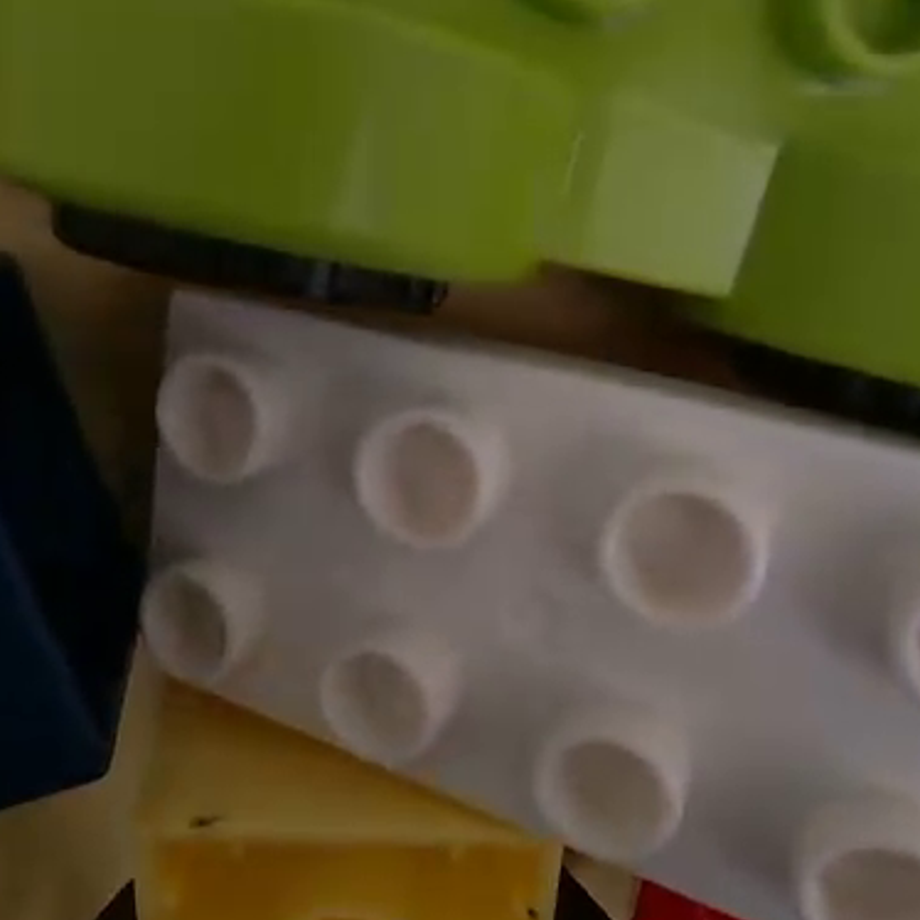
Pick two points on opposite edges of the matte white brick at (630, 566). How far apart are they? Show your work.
Actual size ≈ 2.9 cm
Endpoints: (570, 841), (670, 385)
Size in pixels = √((670 - 570)² + (841 - 385)²) = 467 px
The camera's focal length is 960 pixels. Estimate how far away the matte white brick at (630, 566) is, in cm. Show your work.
Distance = focal length × actual size / size in pixels = 960 × 2.9 / 467 = 6.0 cm
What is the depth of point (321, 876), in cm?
7.0
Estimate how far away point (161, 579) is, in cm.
7.0
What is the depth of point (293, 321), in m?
0.062
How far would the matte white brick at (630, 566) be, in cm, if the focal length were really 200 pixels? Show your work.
Distance = focal length × actual size / size in pixels = 200 × 2.9 / 467 = 1.2 cm
